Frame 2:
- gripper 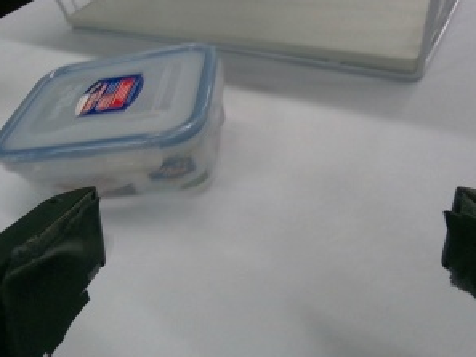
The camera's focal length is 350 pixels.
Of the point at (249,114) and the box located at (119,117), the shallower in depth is the box located at (119,117).
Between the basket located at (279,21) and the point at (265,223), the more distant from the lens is the basket located at (279,21).
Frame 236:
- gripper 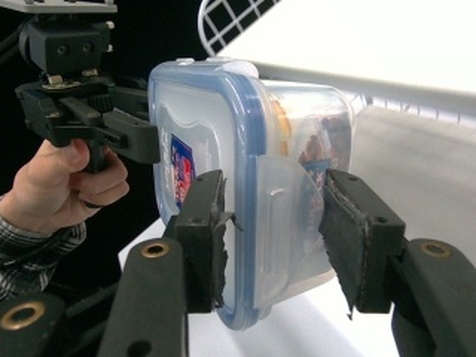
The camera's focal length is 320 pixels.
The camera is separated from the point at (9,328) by fifty-one millimetres.
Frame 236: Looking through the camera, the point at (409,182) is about three hundred twenty-eight millimetres away.
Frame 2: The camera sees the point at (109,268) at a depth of one hundred eighty-five millimetres.
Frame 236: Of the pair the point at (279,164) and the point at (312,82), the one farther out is the point at (312,82).
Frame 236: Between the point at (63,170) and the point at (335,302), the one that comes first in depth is the point at (63,170).
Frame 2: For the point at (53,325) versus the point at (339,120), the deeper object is the point at (339,120).
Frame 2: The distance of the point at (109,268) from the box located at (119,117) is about eighty millimetres.
